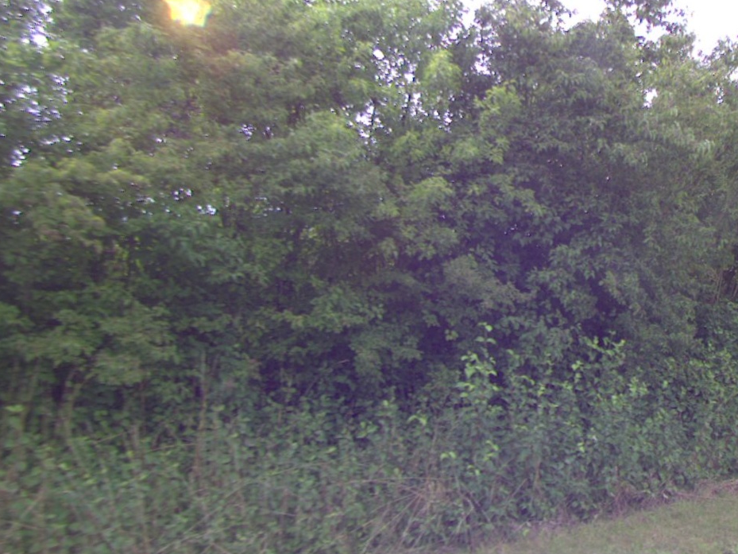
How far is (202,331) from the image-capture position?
21.1 feet

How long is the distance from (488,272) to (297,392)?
81.2 inches

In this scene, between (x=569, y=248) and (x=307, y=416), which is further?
(x=569, y=248)

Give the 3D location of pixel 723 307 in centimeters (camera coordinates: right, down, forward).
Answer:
(467, 38, 986)

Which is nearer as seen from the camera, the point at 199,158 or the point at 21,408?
the point at 21,408

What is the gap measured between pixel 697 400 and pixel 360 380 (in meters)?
3.72

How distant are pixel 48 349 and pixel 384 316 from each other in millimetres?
3096

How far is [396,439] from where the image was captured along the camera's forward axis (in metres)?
6.55

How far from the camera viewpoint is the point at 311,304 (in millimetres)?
7013

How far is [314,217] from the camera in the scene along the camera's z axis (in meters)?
6.32

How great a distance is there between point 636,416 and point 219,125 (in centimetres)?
473

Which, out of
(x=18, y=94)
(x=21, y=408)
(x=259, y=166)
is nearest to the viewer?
(x=21, y=408)

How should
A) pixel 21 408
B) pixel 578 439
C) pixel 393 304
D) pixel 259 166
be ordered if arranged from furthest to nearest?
pixel 393 304 → pixel 578 439 → pixel 259 166 → pixel 21 408

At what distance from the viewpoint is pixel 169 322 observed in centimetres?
664

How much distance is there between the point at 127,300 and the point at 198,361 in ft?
2.91

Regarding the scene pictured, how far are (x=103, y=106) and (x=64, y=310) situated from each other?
1.56m

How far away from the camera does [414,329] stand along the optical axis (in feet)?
25.3

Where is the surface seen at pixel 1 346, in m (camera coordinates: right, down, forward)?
(-2.40, 0.45, 5.60)

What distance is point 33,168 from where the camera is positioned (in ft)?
16.8

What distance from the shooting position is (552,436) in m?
6.30

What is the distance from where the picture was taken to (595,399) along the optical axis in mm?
6764

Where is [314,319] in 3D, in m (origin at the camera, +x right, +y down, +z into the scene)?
(-0.43, 0.34, 6.63)

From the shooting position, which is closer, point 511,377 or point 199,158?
point 199,158
